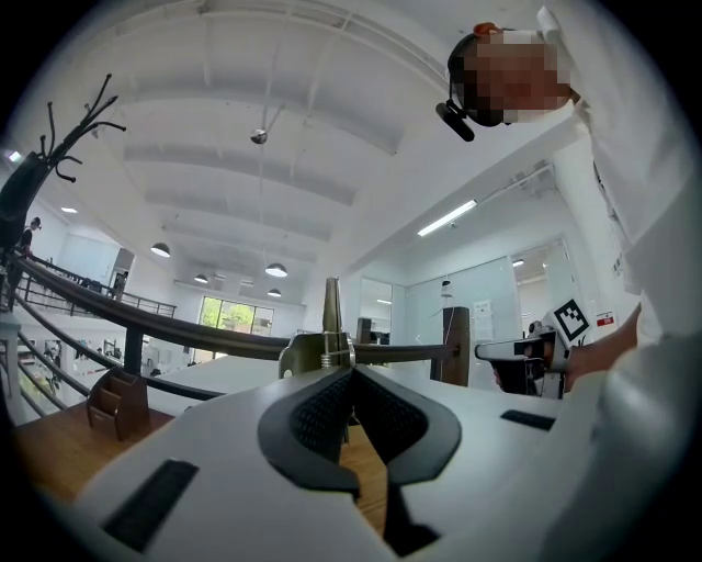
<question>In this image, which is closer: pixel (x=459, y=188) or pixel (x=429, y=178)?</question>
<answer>pixel (x=459, y=188)</answer>
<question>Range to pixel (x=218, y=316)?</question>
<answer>533 centimeters</answer>
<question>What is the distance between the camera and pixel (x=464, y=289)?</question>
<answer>278 centimeters</answer>
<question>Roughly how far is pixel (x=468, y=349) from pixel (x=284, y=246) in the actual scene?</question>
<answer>511 centimeters</answer>
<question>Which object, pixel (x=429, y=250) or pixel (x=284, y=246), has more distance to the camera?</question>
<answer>pixel (x=284, y=246)</answer>
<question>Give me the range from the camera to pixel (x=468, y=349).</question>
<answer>99 centimeters</answer>
